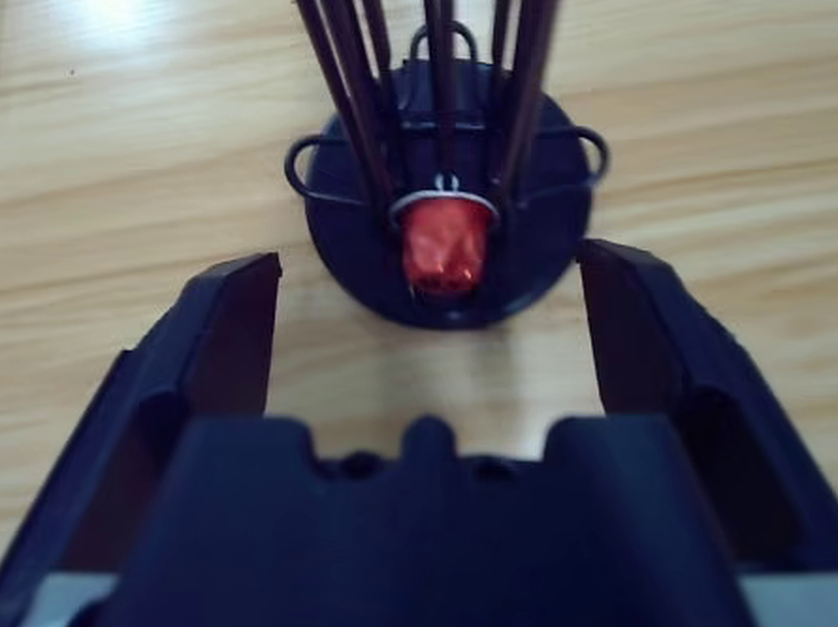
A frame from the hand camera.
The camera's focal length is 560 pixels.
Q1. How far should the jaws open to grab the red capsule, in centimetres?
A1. 2.9 centimetres.

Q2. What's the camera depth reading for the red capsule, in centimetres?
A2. 17.6 centimetres.

